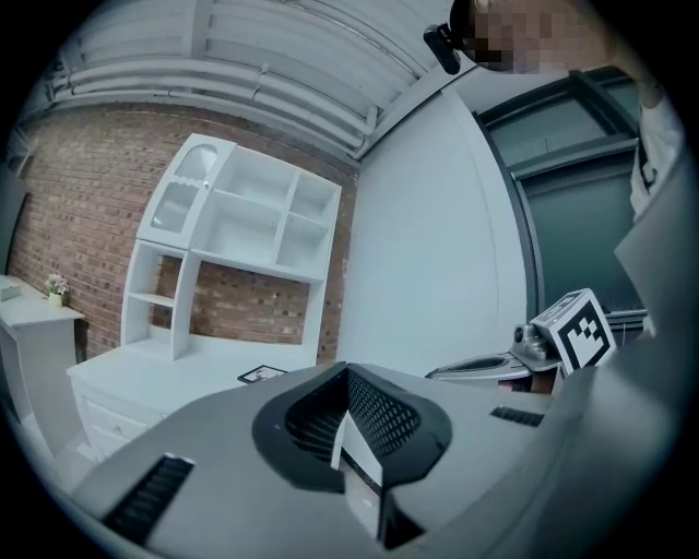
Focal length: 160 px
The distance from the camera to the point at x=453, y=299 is 637 millimeters.
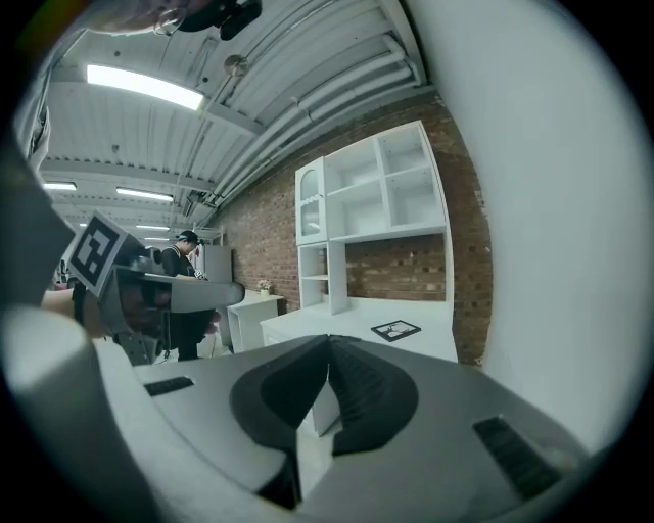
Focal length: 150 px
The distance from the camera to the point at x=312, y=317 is 990 millimeters.
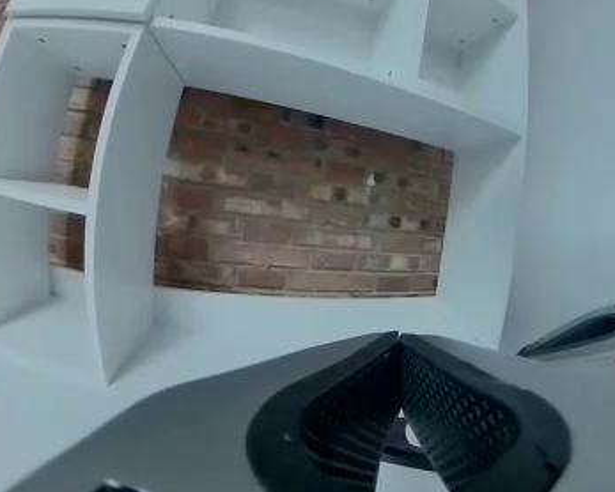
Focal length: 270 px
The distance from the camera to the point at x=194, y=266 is 680 millimeters.
